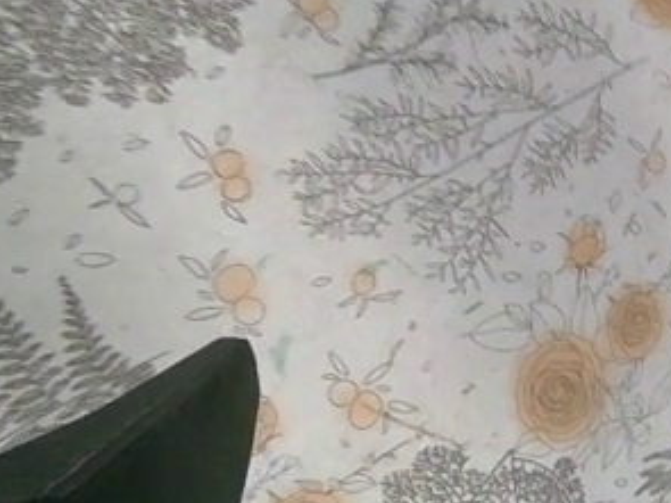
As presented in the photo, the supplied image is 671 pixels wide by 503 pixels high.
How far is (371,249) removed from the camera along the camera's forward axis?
0.330 meters

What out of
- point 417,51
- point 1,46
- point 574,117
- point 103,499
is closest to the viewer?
point 103,499

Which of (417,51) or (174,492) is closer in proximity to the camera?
(174,492)

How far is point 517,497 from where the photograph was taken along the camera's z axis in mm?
349

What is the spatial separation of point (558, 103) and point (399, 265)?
88 millimetres

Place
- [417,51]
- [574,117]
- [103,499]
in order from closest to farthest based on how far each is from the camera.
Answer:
[103,499]
[417,51]
[574,117]

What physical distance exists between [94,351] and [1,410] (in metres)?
0.028

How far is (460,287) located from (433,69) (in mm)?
77

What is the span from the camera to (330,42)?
324 millimetres

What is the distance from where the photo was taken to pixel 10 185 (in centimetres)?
29.1

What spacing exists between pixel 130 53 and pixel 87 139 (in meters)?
0.029

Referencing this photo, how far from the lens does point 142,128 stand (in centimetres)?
30.4

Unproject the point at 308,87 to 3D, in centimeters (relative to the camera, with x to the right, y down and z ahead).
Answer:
(-0.8, -5.3, 32.2)

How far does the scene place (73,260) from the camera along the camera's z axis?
297 millimetres

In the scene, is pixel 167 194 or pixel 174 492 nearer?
pixel 174 492

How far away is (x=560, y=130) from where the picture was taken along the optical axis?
35.7 centimetres

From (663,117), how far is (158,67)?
0.639ft

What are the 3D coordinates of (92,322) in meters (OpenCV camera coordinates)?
(-0.068, 0.020, 0.298)

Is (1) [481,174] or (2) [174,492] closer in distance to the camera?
(2) [174,492]

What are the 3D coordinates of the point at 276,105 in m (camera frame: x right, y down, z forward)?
(-0.018, -0.046, 0.318)

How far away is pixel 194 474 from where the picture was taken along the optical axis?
123 millimetres

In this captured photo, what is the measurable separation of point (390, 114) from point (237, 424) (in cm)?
20.6

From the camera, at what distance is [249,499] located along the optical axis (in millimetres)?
315
